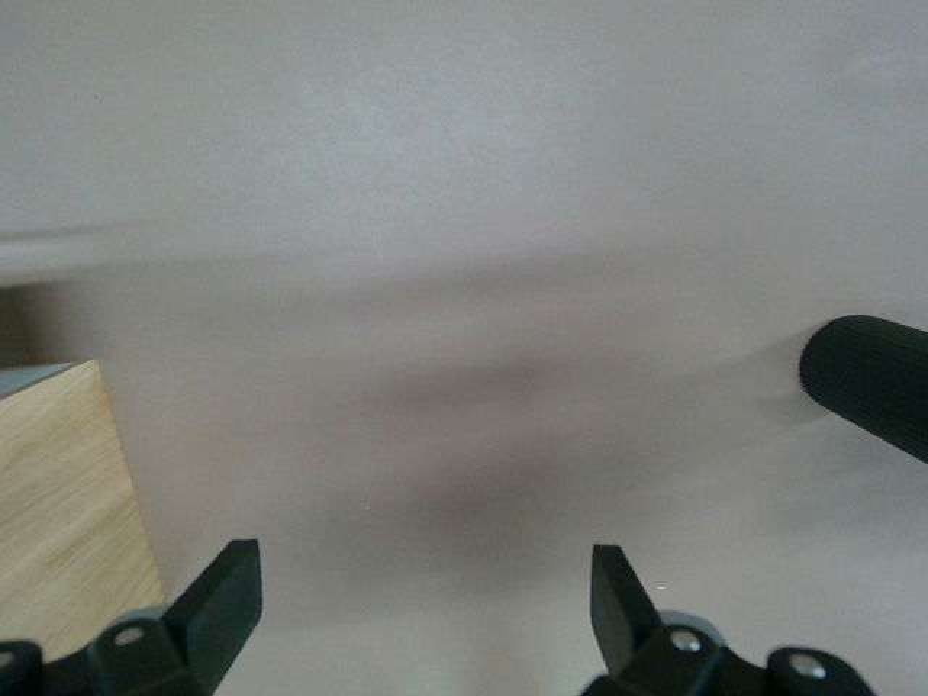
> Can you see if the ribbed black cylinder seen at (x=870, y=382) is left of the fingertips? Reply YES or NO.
NO.
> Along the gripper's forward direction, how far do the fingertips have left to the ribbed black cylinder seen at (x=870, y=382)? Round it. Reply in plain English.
The remaining forward travel before the fingers are even with the ribbed black cylinder seen at (x=870, y=382) is 11 inches.
